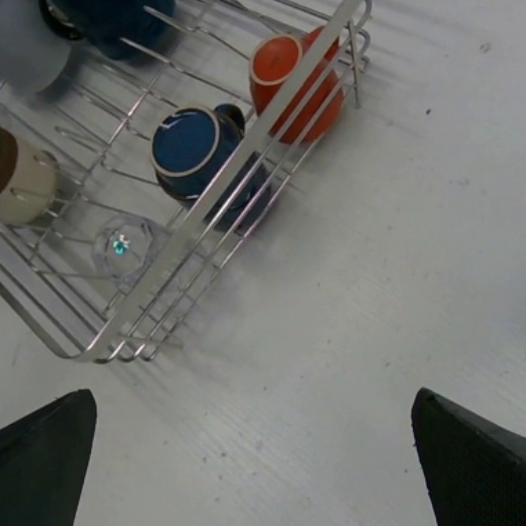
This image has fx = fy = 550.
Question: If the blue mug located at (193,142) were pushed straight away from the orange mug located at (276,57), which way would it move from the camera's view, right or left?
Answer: left

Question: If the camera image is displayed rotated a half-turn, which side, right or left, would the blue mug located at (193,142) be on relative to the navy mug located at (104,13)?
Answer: left

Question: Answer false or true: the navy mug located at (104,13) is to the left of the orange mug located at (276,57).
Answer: true

